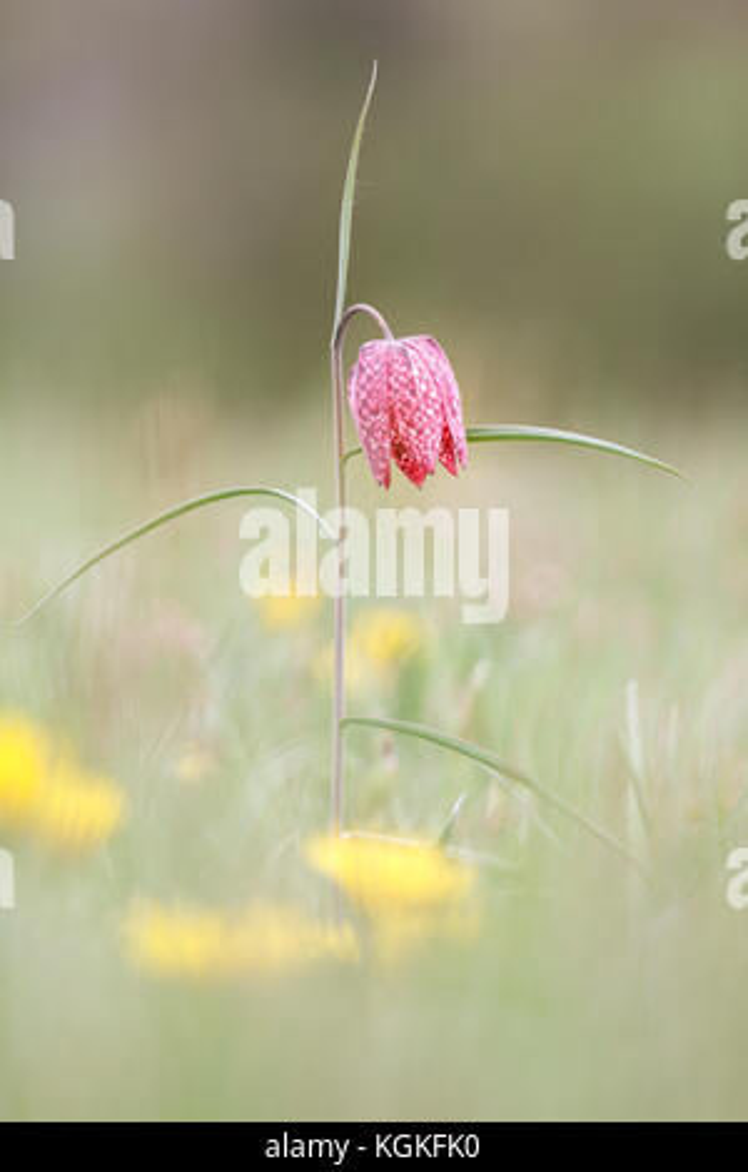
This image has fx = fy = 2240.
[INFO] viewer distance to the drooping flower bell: 60.2 cm.
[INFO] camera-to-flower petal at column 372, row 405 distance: 60.4 cm.
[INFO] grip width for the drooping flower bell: 2.8 cm.
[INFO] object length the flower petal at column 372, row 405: 3.8 cm.
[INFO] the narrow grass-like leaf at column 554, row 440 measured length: 8.7 cm.
